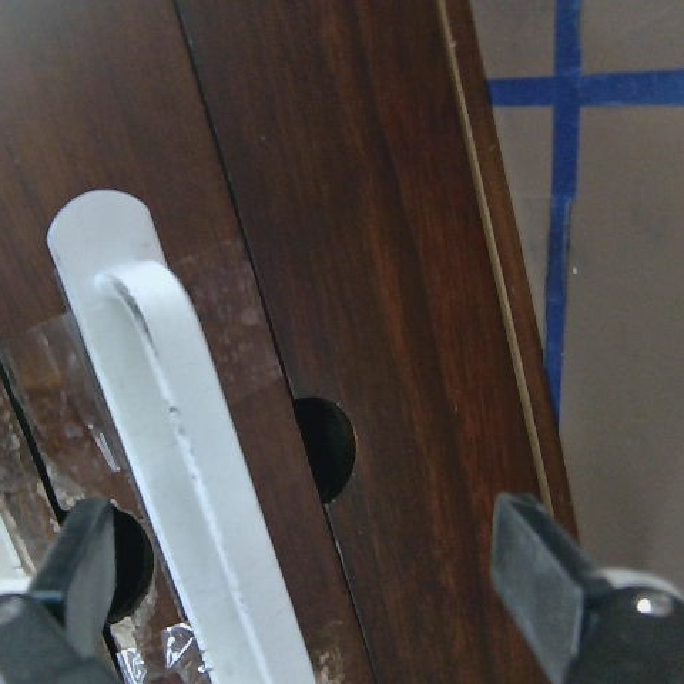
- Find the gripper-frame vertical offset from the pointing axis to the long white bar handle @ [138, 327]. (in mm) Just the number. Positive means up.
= 40
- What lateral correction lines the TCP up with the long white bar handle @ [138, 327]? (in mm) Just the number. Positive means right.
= -40
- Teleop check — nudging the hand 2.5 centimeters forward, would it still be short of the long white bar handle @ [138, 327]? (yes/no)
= no
